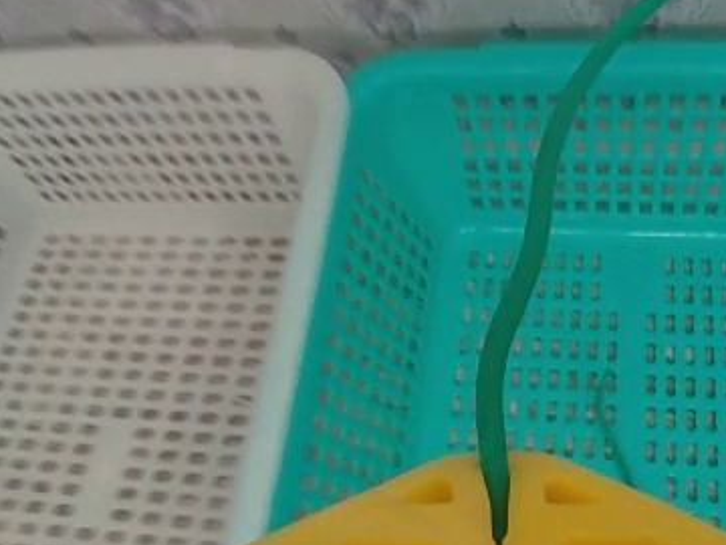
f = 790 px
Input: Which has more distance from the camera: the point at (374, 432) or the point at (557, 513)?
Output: The point at (374, 432)
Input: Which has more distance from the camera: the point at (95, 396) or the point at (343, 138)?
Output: The point at (95, 396)
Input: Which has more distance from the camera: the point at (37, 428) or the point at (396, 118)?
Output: The point at (37, 428)
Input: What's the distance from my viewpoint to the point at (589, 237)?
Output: Approx. 39.1 centimeters
